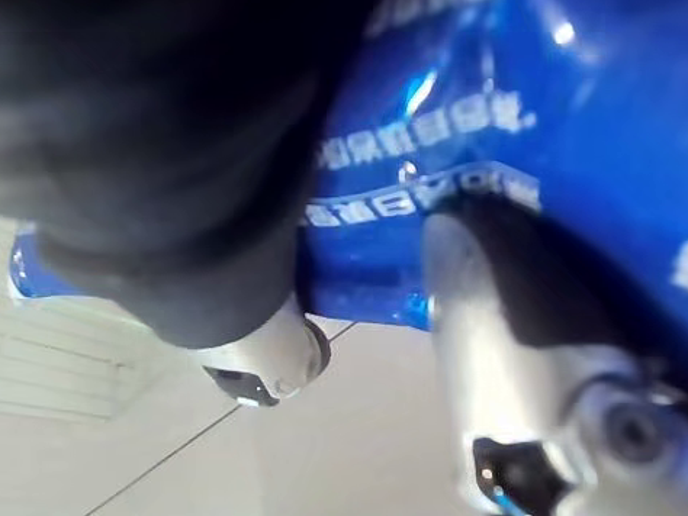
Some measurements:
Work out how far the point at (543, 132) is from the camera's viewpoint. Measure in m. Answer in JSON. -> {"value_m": 0.070}
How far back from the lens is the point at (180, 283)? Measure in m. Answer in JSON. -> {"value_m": 0.076}
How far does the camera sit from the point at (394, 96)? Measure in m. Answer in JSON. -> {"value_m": 0.081}
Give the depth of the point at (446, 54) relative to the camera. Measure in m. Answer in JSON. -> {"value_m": 0.069}
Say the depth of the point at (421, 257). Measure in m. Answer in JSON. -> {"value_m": 0.081}
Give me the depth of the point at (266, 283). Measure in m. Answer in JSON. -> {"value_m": 0.087}
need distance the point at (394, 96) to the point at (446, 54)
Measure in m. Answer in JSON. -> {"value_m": 0.014}
